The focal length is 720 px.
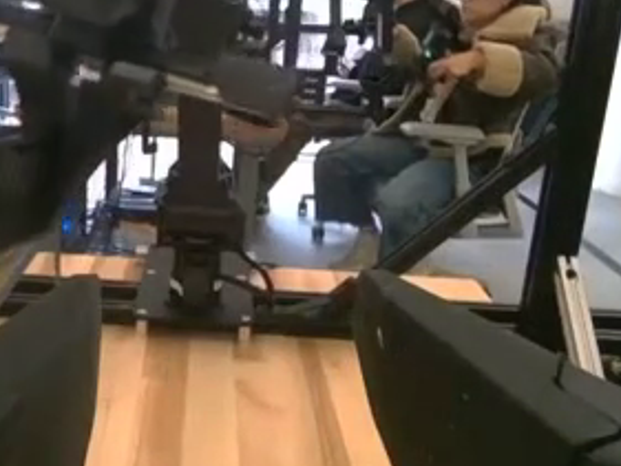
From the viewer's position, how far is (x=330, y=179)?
8.740 ft

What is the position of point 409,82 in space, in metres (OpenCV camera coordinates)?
(0.319, -0.500, 2.444)

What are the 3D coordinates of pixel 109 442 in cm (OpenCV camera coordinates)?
(-16.1, 16.8, 56.4)

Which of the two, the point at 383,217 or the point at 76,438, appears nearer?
the point at 76,438

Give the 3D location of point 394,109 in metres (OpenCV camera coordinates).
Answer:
(0.276, -0.425, 2.517)

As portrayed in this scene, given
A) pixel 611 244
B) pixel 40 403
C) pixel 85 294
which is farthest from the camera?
pixel 611 244

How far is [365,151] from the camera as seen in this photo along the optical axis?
2.536m

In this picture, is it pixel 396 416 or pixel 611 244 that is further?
pixel 611 244

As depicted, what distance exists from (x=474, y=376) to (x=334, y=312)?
71.1 cm

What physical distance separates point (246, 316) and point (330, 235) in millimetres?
2459

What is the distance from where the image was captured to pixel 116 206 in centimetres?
290.0

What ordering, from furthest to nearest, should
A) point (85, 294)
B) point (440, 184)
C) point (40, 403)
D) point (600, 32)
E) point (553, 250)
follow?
point (440, 184), point (553, 250), point (600, 32), point (85, 294), point (40, 403)

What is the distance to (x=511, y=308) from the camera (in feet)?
2.807

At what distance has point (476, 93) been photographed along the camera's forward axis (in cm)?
234.2

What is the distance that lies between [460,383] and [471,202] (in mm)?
693

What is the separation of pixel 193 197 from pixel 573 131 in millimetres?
371

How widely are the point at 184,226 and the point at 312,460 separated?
0.854 feet

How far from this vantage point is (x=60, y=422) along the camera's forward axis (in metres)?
0.077

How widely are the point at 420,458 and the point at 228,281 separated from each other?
2.267 ft

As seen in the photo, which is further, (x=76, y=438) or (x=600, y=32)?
(x=600, y=32)

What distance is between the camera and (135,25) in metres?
0.279

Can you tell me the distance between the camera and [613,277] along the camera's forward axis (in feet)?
10.952

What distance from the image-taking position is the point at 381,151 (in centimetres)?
251.7
